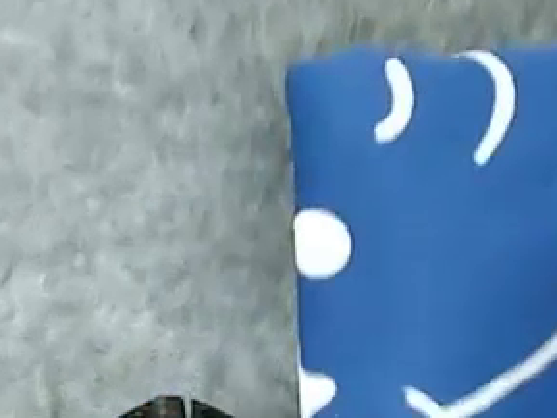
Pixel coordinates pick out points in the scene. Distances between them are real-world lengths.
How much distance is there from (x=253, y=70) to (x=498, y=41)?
40mm

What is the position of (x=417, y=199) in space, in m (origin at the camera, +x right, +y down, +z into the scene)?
(0.020, -0.001, 0.127)

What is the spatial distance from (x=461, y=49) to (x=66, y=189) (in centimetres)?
6.8

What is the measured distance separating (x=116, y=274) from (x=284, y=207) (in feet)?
0.099

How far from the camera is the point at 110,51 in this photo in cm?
14.0

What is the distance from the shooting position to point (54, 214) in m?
0.142

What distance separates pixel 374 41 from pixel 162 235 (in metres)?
0.046

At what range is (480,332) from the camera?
4.93 inches

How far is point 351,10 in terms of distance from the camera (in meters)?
0.143

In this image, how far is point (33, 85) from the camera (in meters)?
0.139

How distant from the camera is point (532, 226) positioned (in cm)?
12.7

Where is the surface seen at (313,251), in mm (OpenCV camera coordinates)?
(5, 6, 127)

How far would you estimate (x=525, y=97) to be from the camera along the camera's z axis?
0.422ft

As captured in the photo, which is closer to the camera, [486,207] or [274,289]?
[486,207]

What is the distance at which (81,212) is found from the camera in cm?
14.2

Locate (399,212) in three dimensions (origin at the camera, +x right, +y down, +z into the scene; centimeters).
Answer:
(1.7, 0.1, 12.7)

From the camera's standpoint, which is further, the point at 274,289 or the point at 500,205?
the point at 274,289

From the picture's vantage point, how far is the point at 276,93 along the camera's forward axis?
144mm

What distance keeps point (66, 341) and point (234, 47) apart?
0.056m
